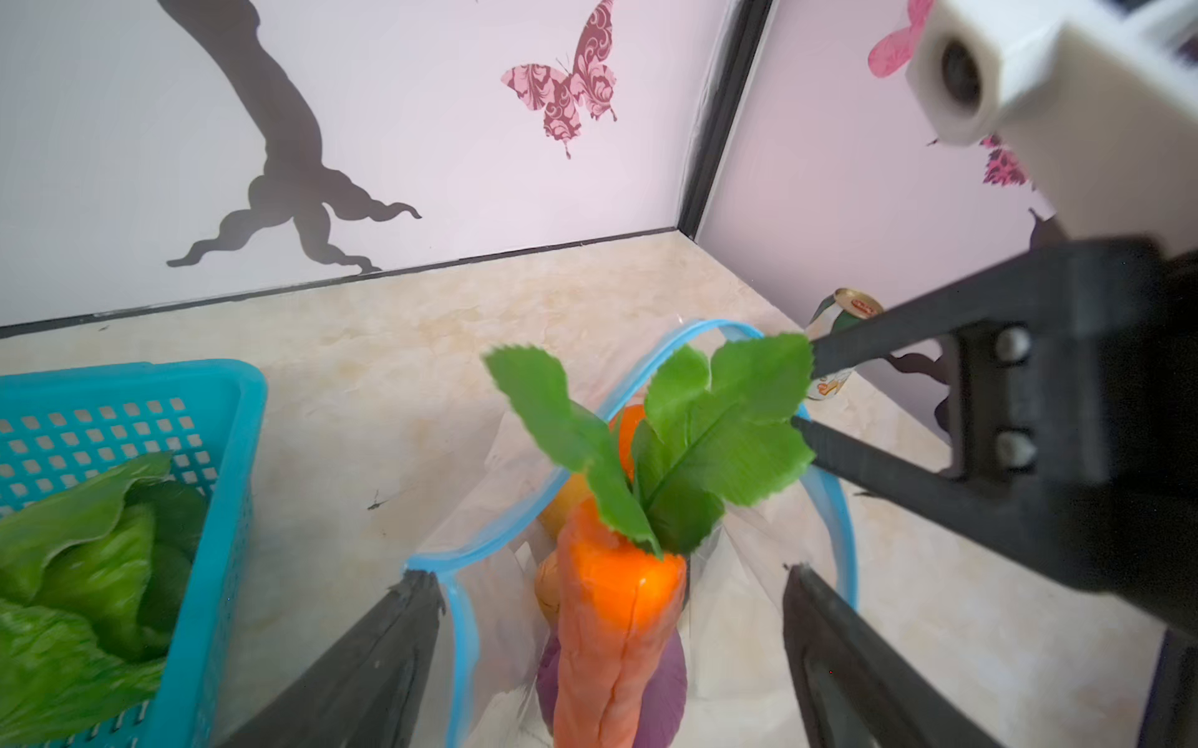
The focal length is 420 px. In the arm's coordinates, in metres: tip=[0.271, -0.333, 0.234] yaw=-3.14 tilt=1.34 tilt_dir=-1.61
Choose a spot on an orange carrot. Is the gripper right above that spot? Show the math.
Orange carrot: pixel (621, 590)
Spot straight below the gripper: (600, 601)
Gap right in the picture ≈ 0.004 m
Gap up in the picture ≈ 0.002 m
Picture right, in the arm's axes = (cos(yaw), sin(yaw)) = (cos(-3.14), sin(-3.14)) = (-1.000, -0.002)
Picture up, in the arm's axes = (-sin(yaw), cos(yaw)) = (0.002, -1.000)
Move = gap right × picture right + gap up × picture up = 0.004 × (-1.000, -0.002) + 0.002 × (0.002, -1.000) = (-0.004, -0.002) m
New position = tip + move = (0.271, -0.333) + (-0.004, -0.002) = (0.267, -0.335) m
Distance to move = √((-0.004)² + (-0.002)²) = 0.004 m
Lined up (within 0.02 m)? 0.004 < 0.02, so yes
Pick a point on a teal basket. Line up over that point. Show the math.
Teal basket: pixel (209, 406)
Spot straight below the gripper: (600, 601)
Gap right in the picture ≈ -0.228 m
Gap up in the picture ≈ 0.145 m
Picture right, in the arm's axes = (cos(yaw), sin(yaw)) = (cos(-3.14), sin(-3.14)) = (-1.000, -0.002)
Picture up, in the arm's axes = (-sin(yaw), cos(yaw)) = (0.002, -1.000)
Move = gap right × picture right + gap up × picture up = -0.228 × (-1.000, -0.002) + 0.145 × (0.002, -1.000) = (0.228, -0.145) m
New position = tip + move = (0.271, -0.333) + (0.228, -0.145) = (0.499, -0.478) m
Distance to move = √(0.228² + (-0.145)²) = 0.270 m
Already lined up (within 0.02 m)? 0.270 ≥ 0.02, so no
